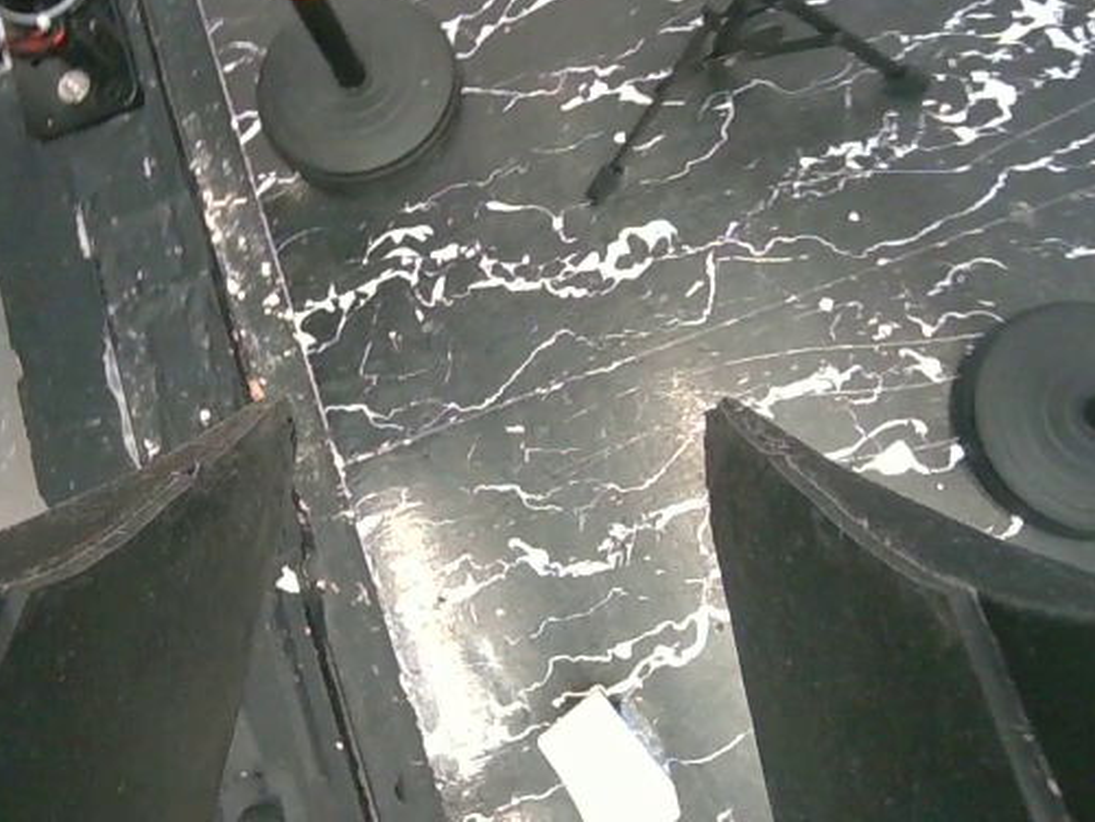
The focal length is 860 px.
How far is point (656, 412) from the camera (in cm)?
42.2
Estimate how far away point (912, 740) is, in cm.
7.4
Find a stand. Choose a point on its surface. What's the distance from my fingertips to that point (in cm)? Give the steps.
Where the fingertips would meet: pixel (495, 420), depth ≈ 14.9 cm
Stand: pixel (1078, 401), depth ≈ 38.4 cm
Ahead = object depth - fingertip depth = 38.4 - 14.9 = 23.5 cm
Right of the fingertips ≈ 26.2 cm
Down from the fingertips ≈ 2.3 cm
Total distance = sqrt(ahead^2 + right^2 + down^2) = sqrt(23.5^2 + 26.2^2 + 2.3^2) = 35.3 cm
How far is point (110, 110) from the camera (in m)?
0.496
